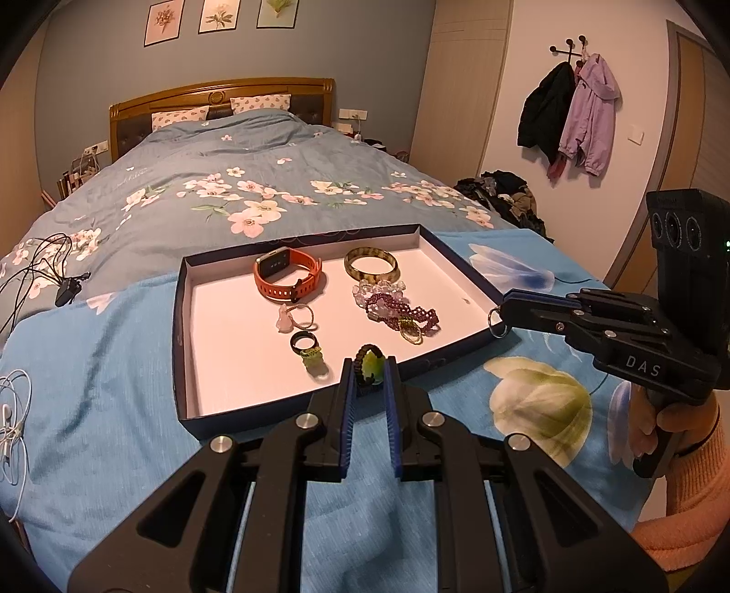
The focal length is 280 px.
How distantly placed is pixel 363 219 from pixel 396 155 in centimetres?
219.8

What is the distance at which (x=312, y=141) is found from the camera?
4.562 feet

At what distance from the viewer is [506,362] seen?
0.777 ft

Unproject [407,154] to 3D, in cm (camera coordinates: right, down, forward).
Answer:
(38.6, -138.0, 250.8)

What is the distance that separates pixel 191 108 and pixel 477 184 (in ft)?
6.728

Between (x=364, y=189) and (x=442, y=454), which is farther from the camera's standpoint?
(x=364, y=189)

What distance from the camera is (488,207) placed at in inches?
59.06

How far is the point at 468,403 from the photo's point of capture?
7.88 inches

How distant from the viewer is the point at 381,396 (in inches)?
7.86

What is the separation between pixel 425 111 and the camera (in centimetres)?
214.3

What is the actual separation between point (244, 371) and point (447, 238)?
335mm

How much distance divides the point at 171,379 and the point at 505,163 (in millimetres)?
2047

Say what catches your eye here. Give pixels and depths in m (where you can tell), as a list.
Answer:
- orange watch (288, 274): 0.294 m
- green-stone ring (369, 365)
- tray (183, 319): 0.199 m

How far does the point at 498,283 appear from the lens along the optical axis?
33.9cm

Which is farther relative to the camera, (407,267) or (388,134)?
(388,134)

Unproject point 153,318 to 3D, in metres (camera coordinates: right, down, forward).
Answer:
(-0.208, 0.023, 0.214)

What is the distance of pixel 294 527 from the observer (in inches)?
1.76

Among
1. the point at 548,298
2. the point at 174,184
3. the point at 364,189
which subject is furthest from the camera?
the point at 364,189
